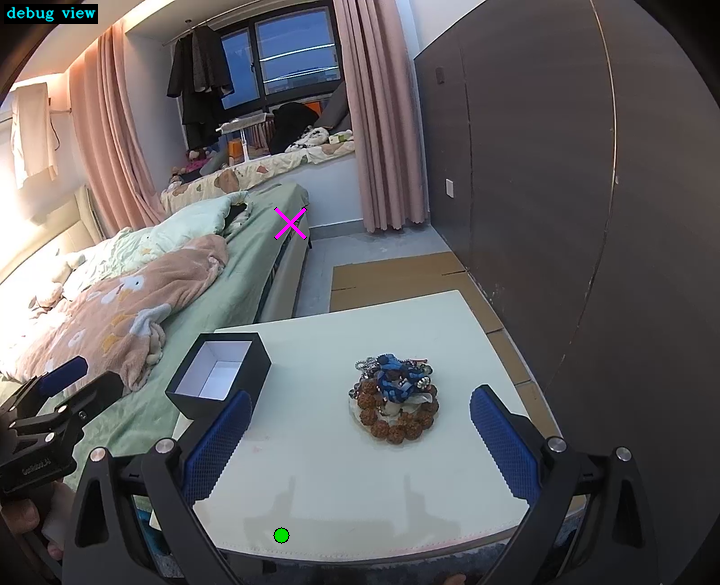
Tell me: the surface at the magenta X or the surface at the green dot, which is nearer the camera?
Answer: the surface at the green dot
